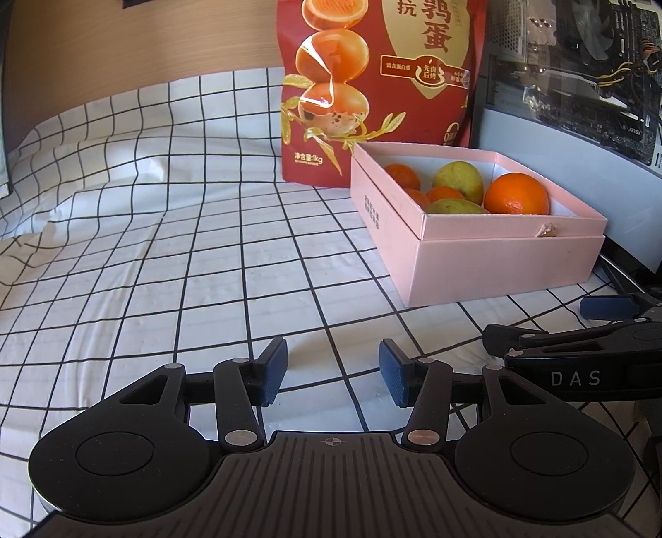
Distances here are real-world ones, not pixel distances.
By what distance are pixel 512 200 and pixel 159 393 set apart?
0.978 feet

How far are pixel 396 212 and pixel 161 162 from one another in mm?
296

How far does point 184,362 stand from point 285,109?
319 millimetres

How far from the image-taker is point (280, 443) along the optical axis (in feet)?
0.191

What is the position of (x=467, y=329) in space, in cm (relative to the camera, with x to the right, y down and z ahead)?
(8.8, 3.6, 18.6)

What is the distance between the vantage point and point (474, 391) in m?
0.087

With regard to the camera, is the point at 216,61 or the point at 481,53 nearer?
the point at 481,53

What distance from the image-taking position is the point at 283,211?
1.070 feet

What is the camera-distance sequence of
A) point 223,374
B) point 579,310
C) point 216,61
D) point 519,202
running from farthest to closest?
point 216,61 → point 519,202 → point 579,310 → point 223,374

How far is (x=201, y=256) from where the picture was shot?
254mm

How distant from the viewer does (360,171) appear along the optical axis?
29.9 cm

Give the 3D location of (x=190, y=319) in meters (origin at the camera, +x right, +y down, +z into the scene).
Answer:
(-0.094, 0.031, 0.191)

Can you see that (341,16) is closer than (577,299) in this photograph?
No

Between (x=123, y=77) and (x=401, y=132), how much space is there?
1.302 feet

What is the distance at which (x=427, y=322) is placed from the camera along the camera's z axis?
0.192 meters

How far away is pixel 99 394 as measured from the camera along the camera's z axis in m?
0.134

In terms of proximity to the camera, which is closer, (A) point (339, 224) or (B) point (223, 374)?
(B) point (223, 374)

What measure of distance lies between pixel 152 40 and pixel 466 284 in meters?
0.484

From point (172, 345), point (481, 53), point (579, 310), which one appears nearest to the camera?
point (172, 345)

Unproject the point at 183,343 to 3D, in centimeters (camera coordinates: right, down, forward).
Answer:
(-9.2, 4.3, 17.4)

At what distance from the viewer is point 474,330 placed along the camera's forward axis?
0.605 feet

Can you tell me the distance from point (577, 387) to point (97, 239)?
430 mm

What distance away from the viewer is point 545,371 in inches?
3.88
